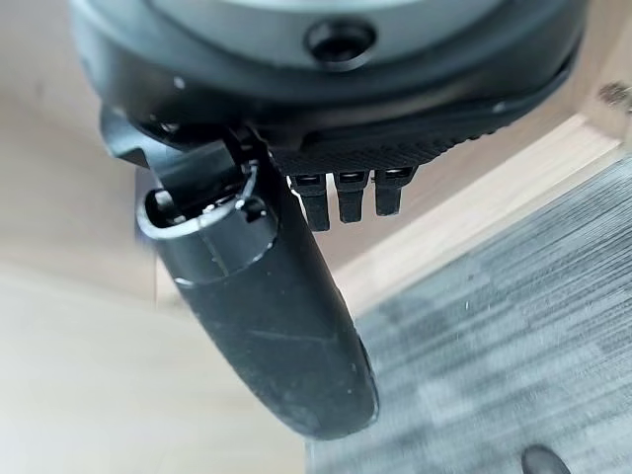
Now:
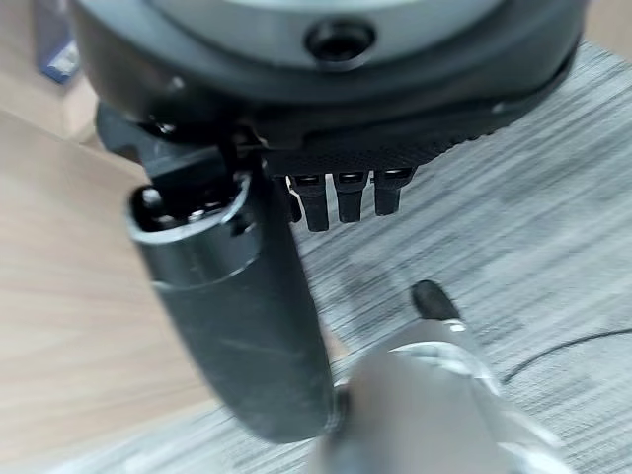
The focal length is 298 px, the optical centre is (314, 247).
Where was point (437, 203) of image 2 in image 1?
[531, 342]
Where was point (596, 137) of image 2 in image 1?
out of view
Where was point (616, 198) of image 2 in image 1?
out of view
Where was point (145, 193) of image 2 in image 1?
on the gripper
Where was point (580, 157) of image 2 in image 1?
out of view
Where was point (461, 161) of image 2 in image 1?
[556, 293]
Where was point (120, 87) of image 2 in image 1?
on the gripper
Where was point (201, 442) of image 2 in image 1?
out of view
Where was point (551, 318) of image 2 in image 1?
out of view
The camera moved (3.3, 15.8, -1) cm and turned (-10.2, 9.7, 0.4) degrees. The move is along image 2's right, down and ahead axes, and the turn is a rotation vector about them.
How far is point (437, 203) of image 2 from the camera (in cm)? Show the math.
In image 1: (531, 342)
Lens distortion: small
Without the rotation = (531, 342) rotated by (10.2, -9.7, -0.4) degrees = (456, 279)
Shift in y = 279 - 203 = 76 px
Pixels from centre = 279 - 247 = 32 px
Depth = (focal length * move down - pixels from centre * move ahead) / shift = (298 * 15.8 - 32 * (-1)) / 76 = (4708.4 - (-32)) / 76 = 4740.4 / 76 = 62.4 cm
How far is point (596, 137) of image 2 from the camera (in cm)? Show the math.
In image 1: out of view, so can't triangulate
Estimated depth ≈ 54.9 cm
